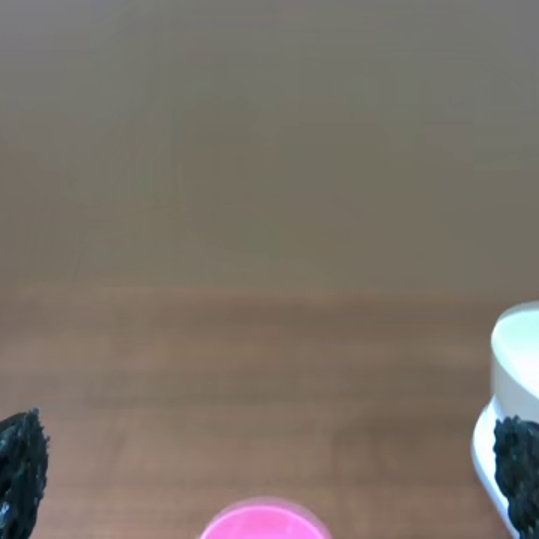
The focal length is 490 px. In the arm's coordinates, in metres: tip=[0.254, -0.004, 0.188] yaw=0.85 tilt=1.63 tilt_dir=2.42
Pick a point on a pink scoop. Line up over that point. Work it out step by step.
Pink scoop: at (262, 517)
Spot straight below the gripper: below the image
Error right in the image: about -0.003 m
Error up in the image: about 0.133 m
Image right, in the arm's axes = (cos(yaw), sin(yaw)) = (cos(0.85), sin(0.85)) = (0.660, 0.751)
Image up, in the arm's axes = (-sin(yaw), cos(yaw)) = (-0.751, 0.660)
Move = error right * image right + error up * image up = -0.003 * (0.660, 0.751) + 0.133 * (-0.751, 0.660) = (-0.102, 0.086) m
New position = tip + move = (0.254, -0.004) + (-0.102, 0.086) = (0.152, 0.082) m
Distance to move = sqrt((-0.102)^2 + 0.086^2) = 0.133 m
Lined up before the move (within 0.02 m)? 0.133 >= 0.02, so no
